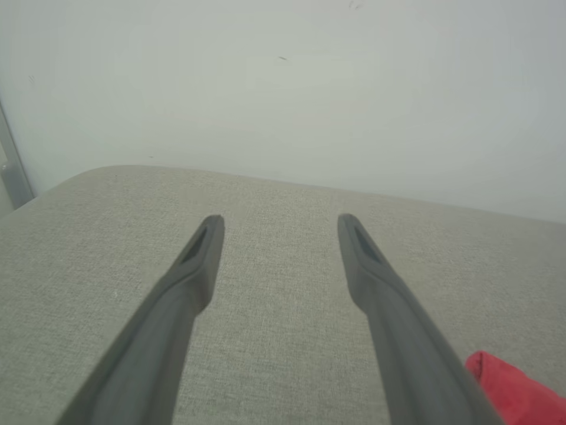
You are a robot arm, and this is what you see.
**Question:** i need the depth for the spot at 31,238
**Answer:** Looks like 29.9cm.

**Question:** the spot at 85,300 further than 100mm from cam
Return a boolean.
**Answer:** True

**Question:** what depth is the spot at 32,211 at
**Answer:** About 34.7cm.

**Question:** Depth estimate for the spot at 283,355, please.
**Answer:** 20.8cm.

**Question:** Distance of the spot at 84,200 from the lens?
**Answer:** The camera is 36.7cm from the spot at 84,200.

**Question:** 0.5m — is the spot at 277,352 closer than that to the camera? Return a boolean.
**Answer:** True

